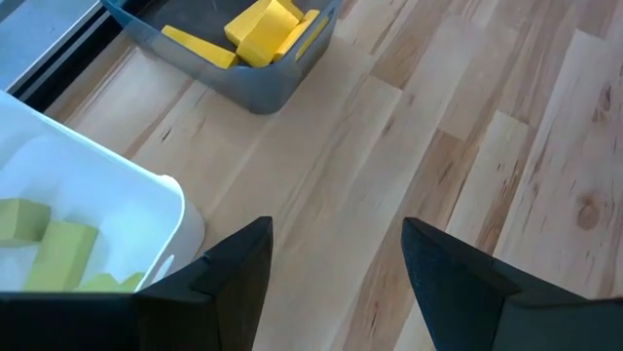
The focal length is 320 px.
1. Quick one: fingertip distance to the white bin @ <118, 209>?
~222 mm
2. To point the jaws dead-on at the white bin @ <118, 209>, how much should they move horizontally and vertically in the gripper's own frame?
left 169 mm and down 55 mm
